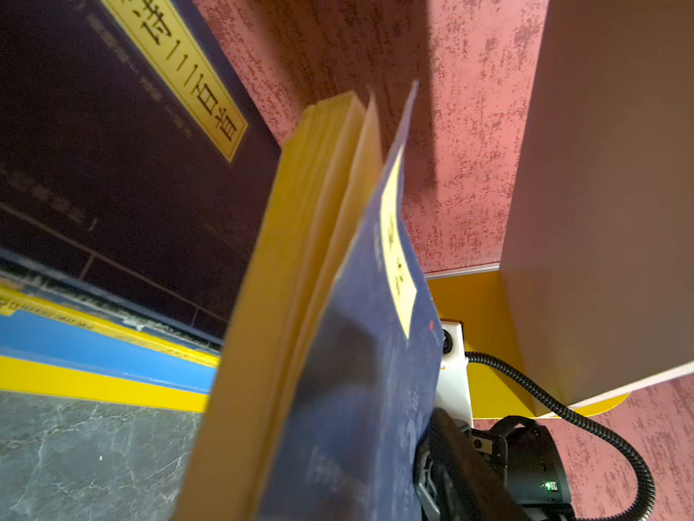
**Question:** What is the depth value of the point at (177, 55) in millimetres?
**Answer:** 138 mm

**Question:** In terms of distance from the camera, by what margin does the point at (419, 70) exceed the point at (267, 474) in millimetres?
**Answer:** 295 mm

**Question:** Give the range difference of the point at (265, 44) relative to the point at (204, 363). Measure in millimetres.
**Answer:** 148 mm

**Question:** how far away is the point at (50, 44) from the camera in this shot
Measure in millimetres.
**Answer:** 98 mm

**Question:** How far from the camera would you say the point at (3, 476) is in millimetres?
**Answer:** 204 mm

